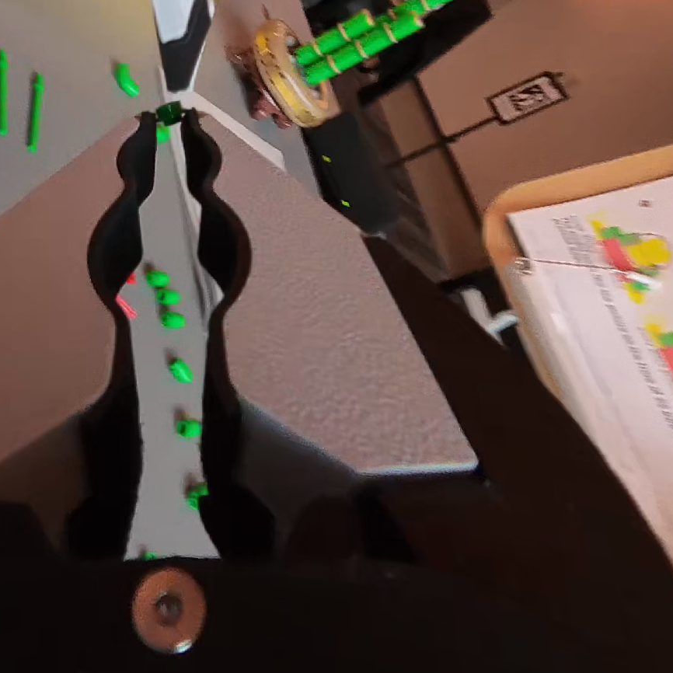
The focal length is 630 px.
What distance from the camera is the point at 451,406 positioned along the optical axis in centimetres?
8.0

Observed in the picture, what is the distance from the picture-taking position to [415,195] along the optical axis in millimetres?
5097

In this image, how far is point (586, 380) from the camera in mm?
538

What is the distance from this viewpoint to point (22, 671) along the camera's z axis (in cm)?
5.0

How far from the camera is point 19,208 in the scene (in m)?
0.091
